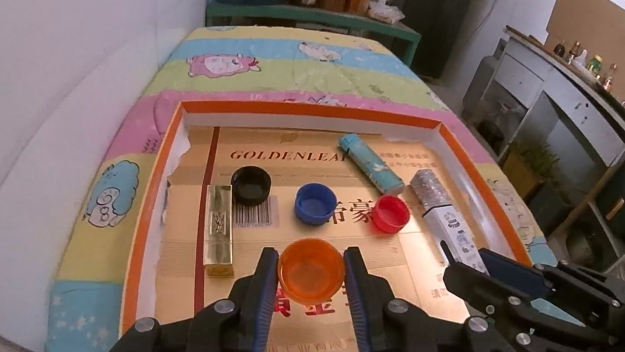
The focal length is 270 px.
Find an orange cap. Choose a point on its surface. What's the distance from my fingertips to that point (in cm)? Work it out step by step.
Where the fingertips would meet: at (311, 255), depth ~ 13.1 cm
Orange cap: at (311, 267), depth ~ 12.3 cm
Forward = object depth - fingertip depth = 12.3 - 13.1 = -0.8 cm
Right of the fingertips ~ 0.0 cm
Down from the fingertips ~ 0.4 cm
Distance = sqrt(forward**2 + right**2 + down**2) = sqrt((-0.8)**2 + 0.0**2 + 0.4**2) = 0.9 cm
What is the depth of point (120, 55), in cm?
22.9
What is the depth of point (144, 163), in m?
0.210
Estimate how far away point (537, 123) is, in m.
0.965
